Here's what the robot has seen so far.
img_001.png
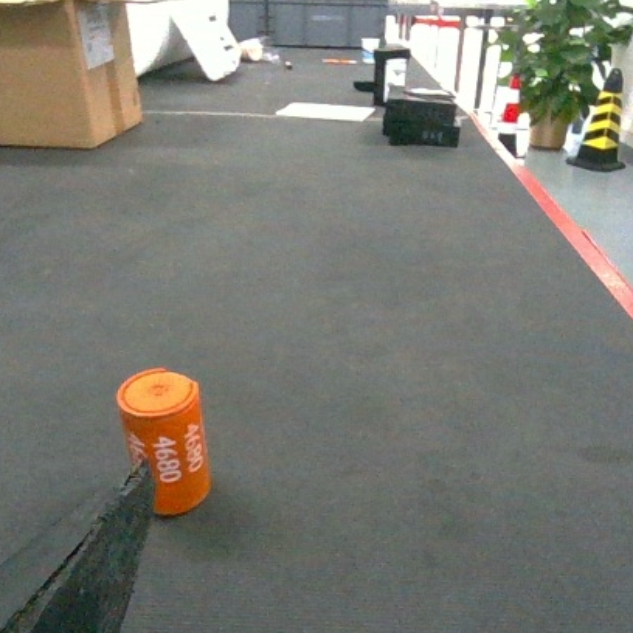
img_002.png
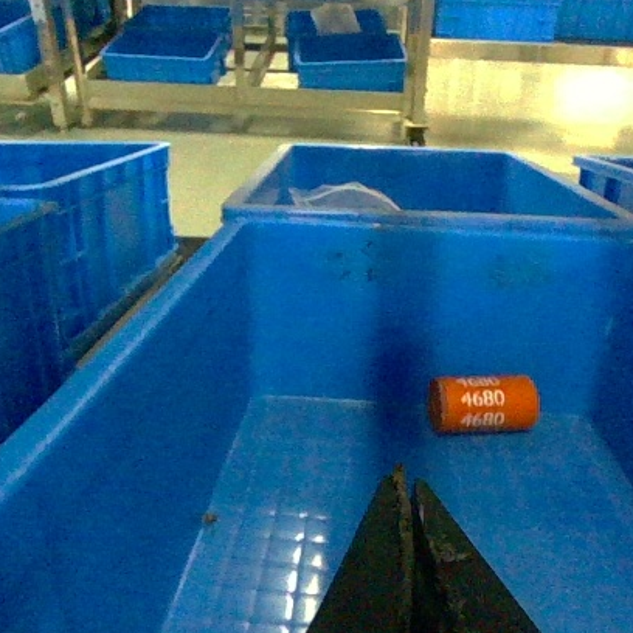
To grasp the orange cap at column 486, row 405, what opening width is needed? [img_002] 4.4 cm
